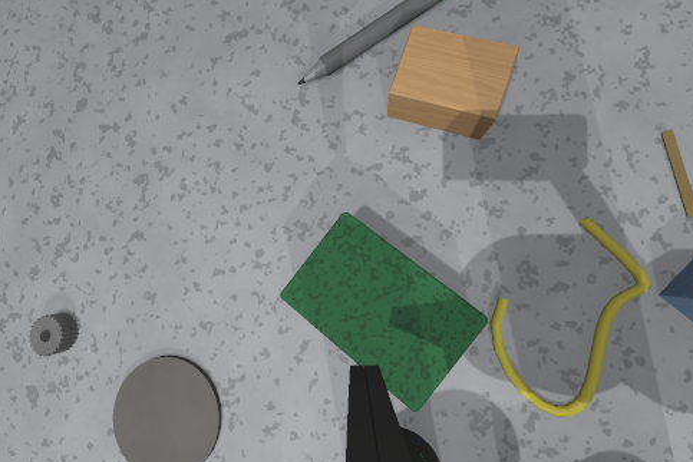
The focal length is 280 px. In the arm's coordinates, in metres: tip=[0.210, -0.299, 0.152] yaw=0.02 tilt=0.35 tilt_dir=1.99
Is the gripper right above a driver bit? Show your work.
Driver bit: pixel (679, 174)
Where the gripper would land: (368, 340)
Gap right in the image ≈ 0.205 m
Gap up in the image ≈ 0.104 m
Image right, in the arm's axes = (cos(yaw), sin(yaw)) = (cos(0.02), sin(0.02)) = (1.000, 0.020)
Image up, in the arm's axes = (-sin(yaw), cos(yaw)) = (-0.020, 1.000)
Move = gap right × image right + gap up × image up = 0.205 × (1.000, 0.020) + 0.104 × (-0.020, 1.000) = (0.203, 0.108) m
Goal = tip + move = (0.210, -0.299) + (0.203, 0.108) = (0.413, -0.191) m
Distance to move = √(0.203² + 0.108²) = 0.230 m
Lined up (within 0.02 m)? 0.230 ≥ 0.02, so no
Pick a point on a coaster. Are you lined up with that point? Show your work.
Coaster: pixel (167, 418)
Where the gripper would land: (368, 340)
Gap right in the image ≈ -0.157 m
Gap up in the image ≈ -0.070 m
Image right, in the arm's axes = (cos(yaw), sin(yaw)) = (cos(0.02), sin(0.02)) = (1.000, 0.020)
Image up, in the arm's axes = (-sin(yaw), cos(yaw)) = (-0.020, 1.000)
Move = gap right × image right + gap up × image up = -0.157 × (1.000, 0.020) + (-0.070) × (-0.020, 1.000) = (-0.156, -0.073) m
Goal = tip + move = (0.210, -0.299) + (-0.156, -0.073) = (0.054, -0.372) m
Distance to move = √((-0.156)² + (-0.073)²) = 0.172 m
Lined up (within 0.02 m)? 0.172 ≥ 0.02, so no
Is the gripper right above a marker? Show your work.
Marker: pixel (382, 27)
Where the gripper would land: (368, 340)
Gap right in the image ≈ 0.014 m
Gap up in the image ≈ 0.227 m
Image right, in the arm's axes = (cos(yaw), sin(yaw)) = (cos(0.02), sin(0.02)) = (1.000, 0.020)
Image up, in the arm's axes = (-sin(yaw), cos(yaw)) = (-0.020, 1.000)
Move = gap right × image right + gap up × image up = 0.014 × (1.000, 0.020) + 0.227 × (-0.020, 1.000) = (0.009, 0.227) m
Goal = tip + move = (0.210, -0.299) + (0.009, 0.227) = (0.219, -0.072) m
Distance to move = √(0.009² + 0.227²) = 0.227 m
Lined up (within 0.02 m)? 0.227 ≥ 0.02, so no
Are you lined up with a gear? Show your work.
Gear: pixel (53, 333)
Where the gripper would land: (368, 340)
Gap right in the image ≈ -0.257 m
Gap up in the image ≈ -0.007 m, after correcting for the viewing angle (in raw pixels, the point is above the landing spot)
Image right, in the arm's axes = (cos(yaw), sin(yaw)) = (cos(0.02), sin(0.02)) = (1.000, 0.020)
Image up, in the arm's axes = (-sin(yaw), cos(yaw)) = (-0.020, 1.000)
Move = gap right × image right + gap up × image up = -0.257 × (1.000, 0.020) + (-0.007) × (-0.020, 1.000) = (-0.257, -0.012) m
Goal = tip + move = (0.210, -0.299) + (-0.257, -0.012) = (-0.047, -0.311) m
Distance to move = √((-0.257)² + (-0.012)²) = 0.257 m
Lined up (within 0.02 m)? 0.257 ≥ 0.02, so no
